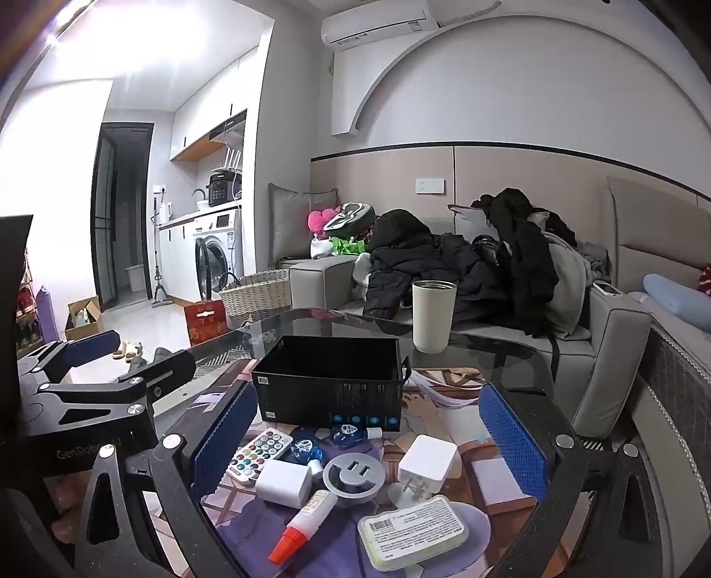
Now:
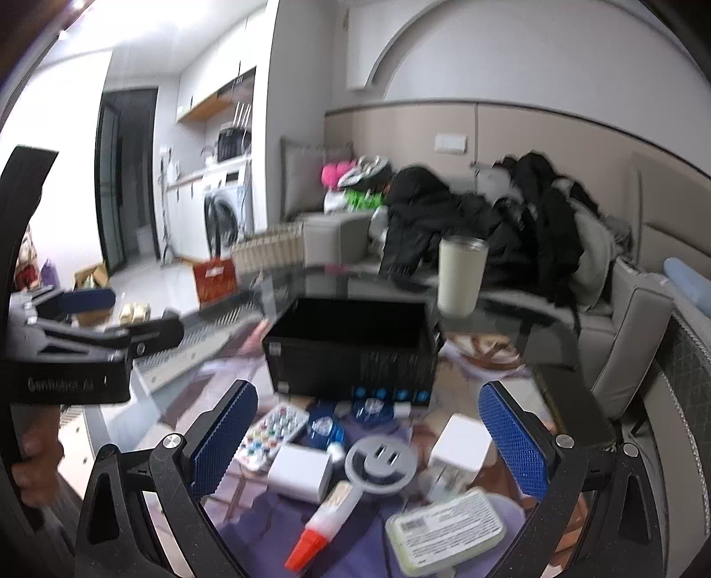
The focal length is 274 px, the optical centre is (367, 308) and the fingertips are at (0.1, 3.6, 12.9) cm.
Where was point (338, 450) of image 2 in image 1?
[317, 466]
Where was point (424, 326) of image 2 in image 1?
[395, 359]
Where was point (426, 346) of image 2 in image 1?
[396, 377]
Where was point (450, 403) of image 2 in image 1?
[419, 427]
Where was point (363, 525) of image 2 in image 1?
[338, 528]
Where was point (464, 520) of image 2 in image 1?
[427, 522]
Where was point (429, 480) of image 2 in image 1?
[398, 492]
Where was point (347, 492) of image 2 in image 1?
[323, 497]
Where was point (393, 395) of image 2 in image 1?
[366, 421]
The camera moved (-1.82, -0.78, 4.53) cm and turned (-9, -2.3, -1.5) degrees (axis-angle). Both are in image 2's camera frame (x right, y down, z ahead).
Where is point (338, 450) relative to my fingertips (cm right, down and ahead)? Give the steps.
Match in image 1: (317, 466)
Lens distortion: too large to triangulate
Depth by eye ~ 21.1 cm
Right of the camera ~ -2.5 cm
Down from the camera ~ 12.2 cm
Offset = (right, down, depth) - fingertips = (-2.5, 12.2, 21.1) - (0.1, 3.6, 12.9) = (-2.6, 8.6, 8.2) cm
Between the fingers? no
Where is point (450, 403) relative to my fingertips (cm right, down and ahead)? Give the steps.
Match in image 1: (419, 427)
Lens distortion: too large to triangulate
Depth by eye ~ 27.9 cm
Right of the camera ~ 9.1 cm
Down from the camera ~ 10.5 cm
Offset = (right, down, depth) - fingertips = (9.1, 10.5, 27.9) - (0.1, 3.6, 12.9) = (9.0, 6.9, 15.0) cm
Between the fingers? no
